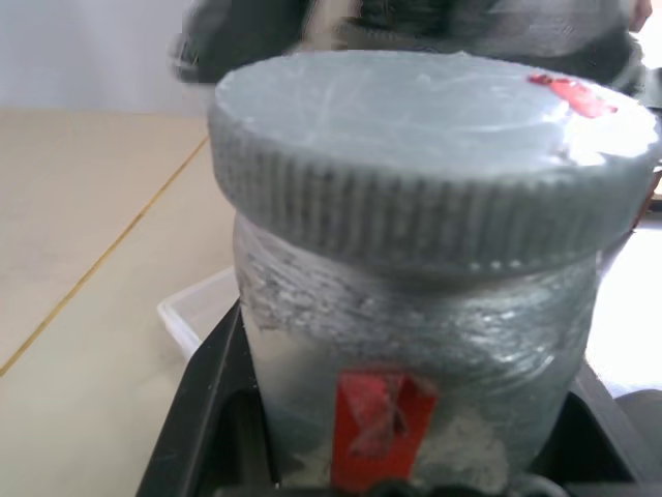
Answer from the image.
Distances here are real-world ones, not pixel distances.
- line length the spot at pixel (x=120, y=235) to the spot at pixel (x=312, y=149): 39 cm
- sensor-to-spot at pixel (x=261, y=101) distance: 6 cm
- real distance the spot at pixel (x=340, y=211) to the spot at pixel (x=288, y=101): 2 cm
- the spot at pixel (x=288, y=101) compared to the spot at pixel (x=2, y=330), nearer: the spot at pixel (x=288, y=101)
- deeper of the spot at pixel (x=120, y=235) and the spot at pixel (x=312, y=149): the spot at pixel (x=120, y=235)
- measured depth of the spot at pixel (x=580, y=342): 6 cm
